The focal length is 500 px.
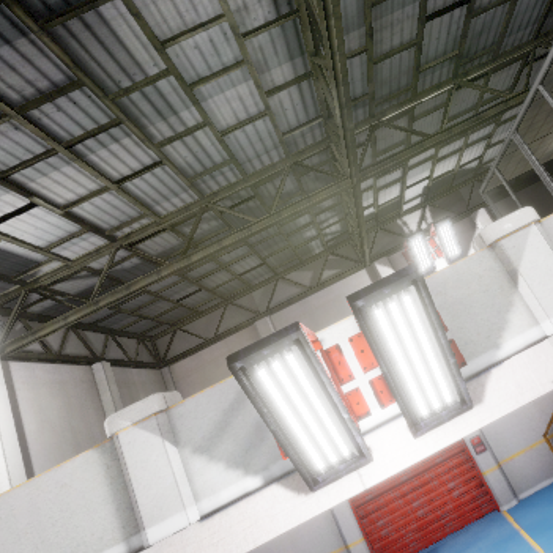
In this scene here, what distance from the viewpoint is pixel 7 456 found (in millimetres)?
9379

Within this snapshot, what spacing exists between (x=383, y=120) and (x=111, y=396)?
9.30 metres

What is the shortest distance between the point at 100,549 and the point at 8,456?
5.09m

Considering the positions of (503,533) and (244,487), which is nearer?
(244,487)

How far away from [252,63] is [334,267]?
35.7ft

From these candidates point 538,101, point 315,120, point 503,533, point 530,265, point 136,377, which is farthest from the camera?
point 136,377

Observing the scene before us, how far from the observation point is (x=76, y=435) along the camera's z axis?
1183 cm

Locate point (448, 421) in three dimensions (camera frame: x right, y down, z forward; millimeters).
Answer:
(1543, 1242, 4529)

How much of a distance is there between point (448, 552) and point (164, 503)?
11957mm

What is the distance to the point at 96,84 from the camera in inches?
248

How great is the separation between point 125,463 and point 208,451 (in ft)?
2.52

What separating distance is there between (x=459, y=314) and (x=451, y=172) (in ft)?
37.8

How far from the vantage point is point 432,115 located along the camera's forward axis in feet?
35.8

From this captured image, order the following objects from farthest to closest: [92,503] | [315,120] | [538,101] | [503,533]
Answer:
[503,533]
[315,120]
[538,101]
[92,503]

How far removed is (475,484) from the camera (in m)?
15.2

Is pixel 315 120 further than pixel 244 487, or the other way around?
pixel 315 120

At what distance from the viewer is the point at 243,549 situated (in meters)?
4.80

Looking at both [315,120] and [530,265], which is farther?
[315,120]

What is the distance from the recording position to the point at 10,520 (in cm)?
540

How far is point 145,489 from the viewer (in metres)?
5.04

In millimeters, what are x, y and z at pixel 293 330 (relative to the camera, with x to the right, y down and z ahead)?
(156, 366, 3847)

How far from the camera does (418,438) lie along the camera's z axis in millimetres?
4650

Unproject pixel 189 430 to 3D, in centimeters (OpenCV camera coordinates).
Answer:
(-77, 140, 514)
